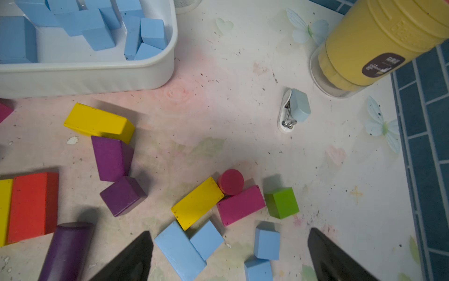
- Is the blue cube @ <152, 30> closer to the left or right edge of the photo?
= left
- Would an arrow drawn from the gripper pointing away from the blue cube @ <152, 30> aim to the right or left?
= right
